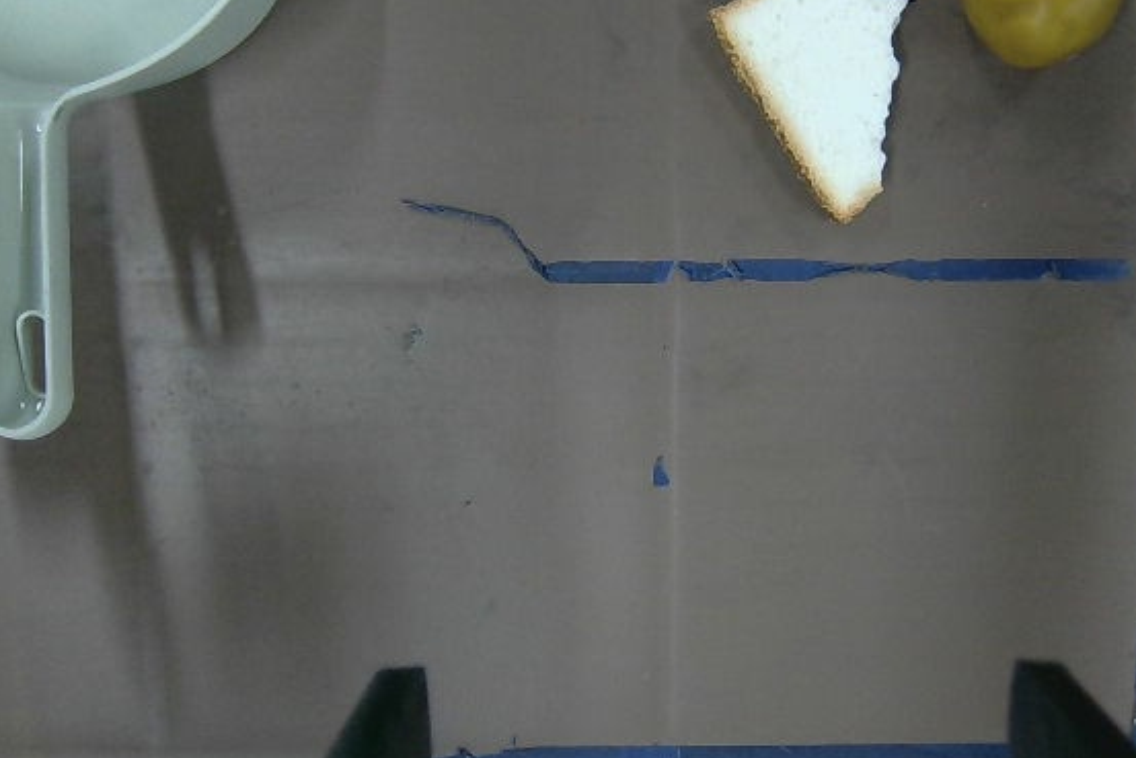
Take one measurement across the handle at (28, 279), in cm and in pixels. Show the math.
True size ≈ 12.9 cm
Edge pixels: (28, 107), (28, 438)
Size in the image = 438 - 107 = 331 px
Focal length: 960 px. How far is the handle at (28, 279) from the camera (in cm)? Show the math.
Depth = focal length * true size / size in the image = 960 * 12.9 / 331 = 37.4 cm
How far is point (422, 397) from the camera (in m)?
0.447
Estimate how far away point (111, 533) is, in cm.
45.4
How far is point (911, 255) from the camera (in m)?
0.440
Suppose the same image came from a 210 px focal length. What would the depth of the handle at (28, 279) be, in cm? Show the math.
Depth = focal length * true size / size in the image = 210 * 12.9 / 331 = 8.2 cm
